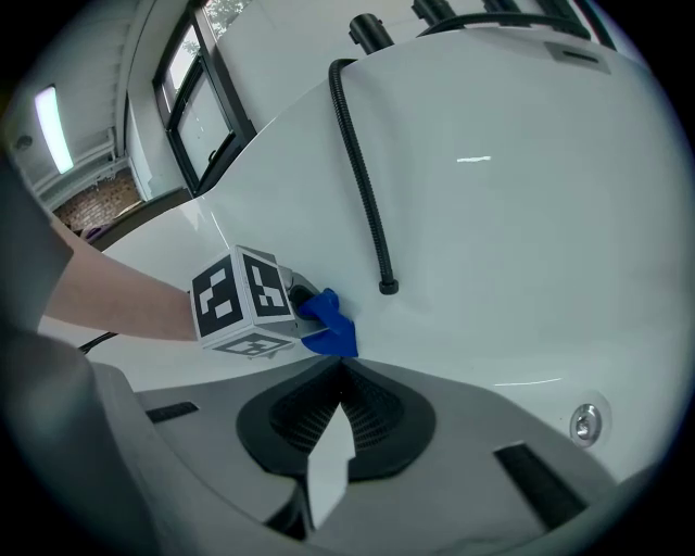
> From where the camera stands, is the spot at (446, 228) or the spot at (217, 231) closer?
the spot at (446, 228)
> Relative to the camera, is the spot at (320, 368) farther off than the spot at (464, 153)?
no
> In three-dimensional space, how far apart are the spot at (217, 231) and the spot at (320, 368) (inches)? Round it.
16 inches
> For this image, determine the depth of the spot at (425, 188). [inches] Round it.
6 inches
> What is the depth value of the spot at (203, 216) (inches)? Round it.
11 inches
